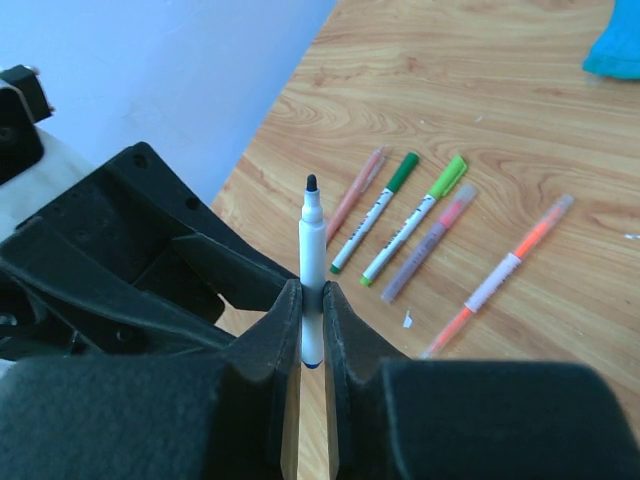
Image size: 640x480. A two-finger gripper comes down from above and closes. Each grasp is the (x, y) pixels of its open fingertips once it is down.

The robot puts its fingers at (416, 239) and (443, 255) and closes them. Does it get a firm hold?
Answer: Yes

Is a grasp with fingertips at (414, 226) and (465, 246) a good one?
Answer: No

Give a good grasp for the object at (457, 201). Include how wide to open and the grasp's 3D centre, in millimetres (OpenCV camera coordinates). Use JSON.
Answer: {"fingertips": [[417, 237], [442, 255]], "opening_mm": 32, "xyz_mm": [94, 8, 327]}

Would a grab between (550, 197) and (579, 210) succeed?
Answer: No

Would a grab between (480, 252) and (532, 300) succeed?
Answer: Yes

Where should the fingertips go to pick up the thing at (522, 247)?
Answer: [[486, 265], [519, 289]]

